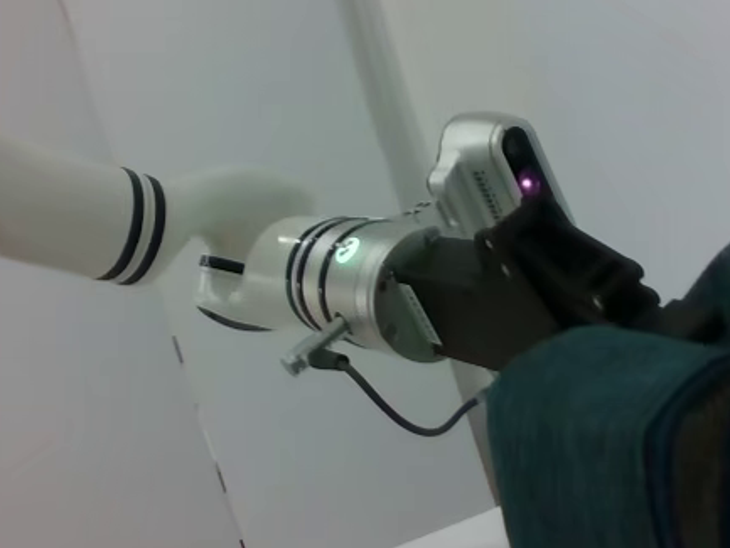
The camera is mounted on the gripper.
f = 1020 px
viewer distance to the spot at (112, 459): 1392 mm
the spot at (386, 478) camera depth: 1417 mm
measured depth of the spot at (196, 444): 1397 mm
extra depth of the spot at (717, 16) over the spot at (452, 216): 263 mm
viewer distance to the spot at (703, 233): 804 mm
